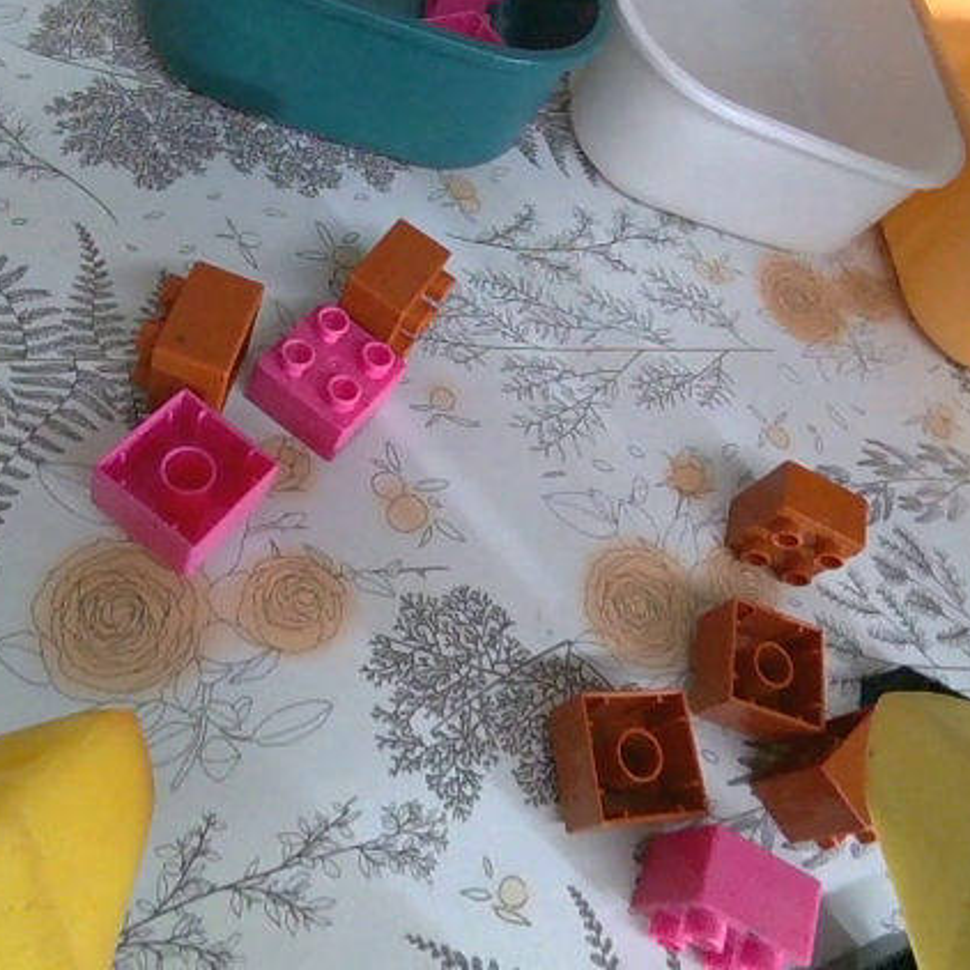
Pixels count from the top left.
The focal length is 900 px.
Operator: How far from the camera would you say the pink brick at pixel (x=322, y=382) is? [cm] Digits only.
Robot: 24.7
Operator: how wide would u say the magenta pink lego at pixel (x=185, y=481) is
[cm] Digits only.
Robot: 3.4
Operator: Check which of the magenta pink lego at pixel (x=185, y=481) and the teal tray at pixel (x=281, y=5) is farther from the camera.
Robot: teal tray
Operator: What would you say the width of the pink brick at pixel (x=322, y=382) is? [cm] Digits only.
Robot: 3.1
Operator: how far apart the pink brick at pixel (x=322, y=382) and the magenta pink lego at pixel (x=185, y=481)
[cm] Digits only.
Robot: 4.7
